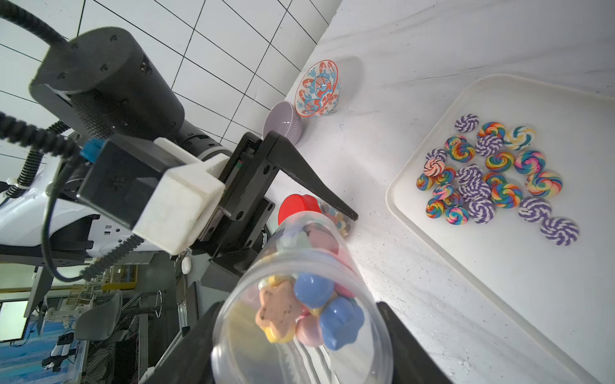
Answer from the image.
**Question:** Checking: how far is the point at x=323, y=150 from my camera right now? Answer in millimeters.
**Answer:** About 490mm from the camera.

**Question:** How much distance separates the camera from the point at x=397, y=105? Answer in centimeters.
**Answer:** About 38.6cm from the camera.

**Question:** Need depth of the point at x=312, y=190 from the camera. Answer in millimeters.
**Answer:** Roughly 164mm.

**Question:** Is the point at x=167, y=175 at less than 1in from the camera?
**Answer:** nope

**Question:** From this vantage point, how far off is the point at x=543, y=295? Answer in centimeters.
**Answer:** The depth is 22.5cm.

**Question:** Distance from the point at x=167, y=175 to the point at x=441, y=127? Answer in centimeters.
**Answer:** Just about 37.1cm.

